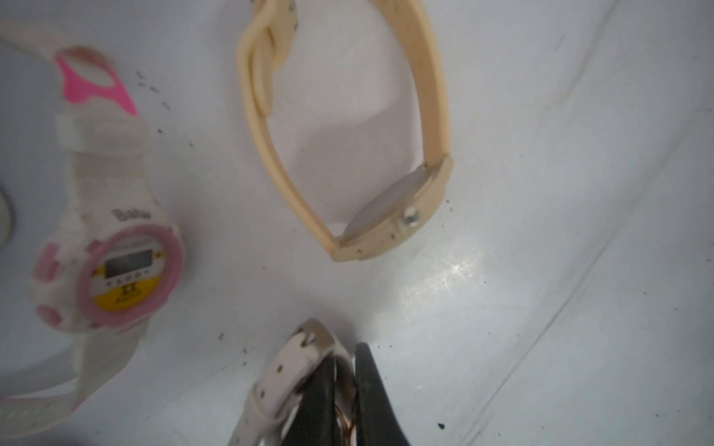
Question: Suppose the white-strapped watch at 108,267 gets nudged to the right in the picture; would it end up more centred?
Answer: yes

Question: If each object's y is its pixel distance from the top edge of the image, which is farther from zero, the strap at 105,349 or the white-strapped watch at 108,267?
Answer: the strap

Question: If a vertical line through the gripper splits the frame and I delete the piece lacking the white-strapped watch at 108,267, is it the right or left piece that gets deleted?
Answer: right

Question: In a top-to-bottom list of what's in the photo, would the white-strapped watch at 108,267 be placed after the strap at 105,349?
Answer: no

